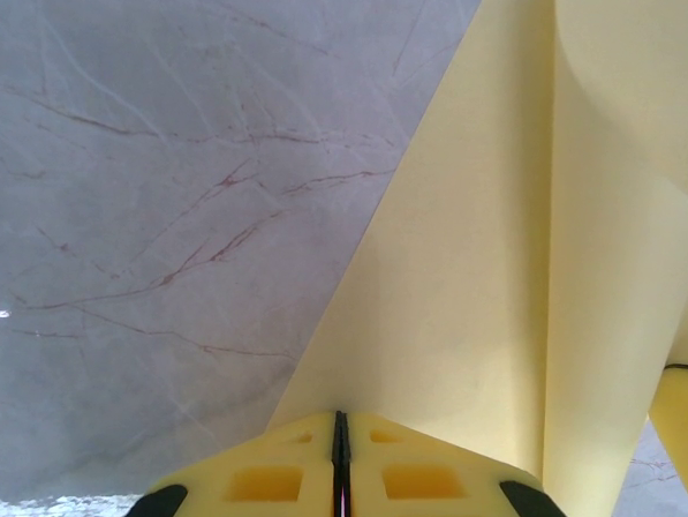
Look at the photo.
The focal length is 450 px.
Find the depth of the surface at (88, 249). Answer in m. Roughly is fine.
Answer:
0.07 metres
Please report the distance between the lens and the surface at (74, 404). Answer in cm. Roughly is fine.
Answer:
7 centimetres
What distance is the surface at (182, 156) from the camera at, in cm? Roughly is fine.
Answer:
7 centimetres
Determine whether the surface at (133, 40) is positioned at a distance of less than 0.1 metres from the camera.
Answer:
yes
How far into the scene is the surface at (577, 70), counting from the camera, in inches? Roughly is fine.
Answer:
3 inches
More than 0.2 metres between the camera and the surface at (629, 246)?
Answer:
no
